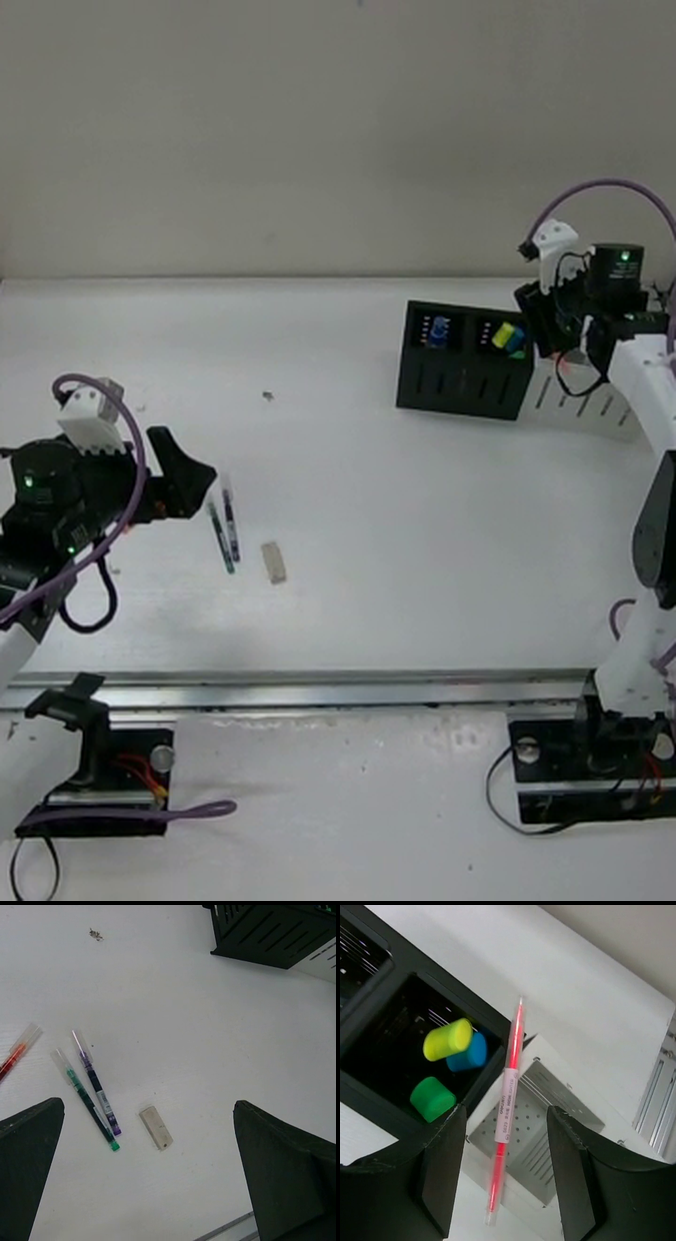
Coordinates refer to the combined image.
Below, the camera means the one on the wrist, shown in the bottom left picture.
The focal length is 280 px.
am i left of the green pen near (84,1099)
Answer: No
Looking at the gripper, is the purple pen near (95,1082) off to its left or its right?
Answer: left
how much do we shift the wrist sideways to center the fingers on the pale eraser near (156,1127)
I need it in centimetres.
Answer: right: 0.4
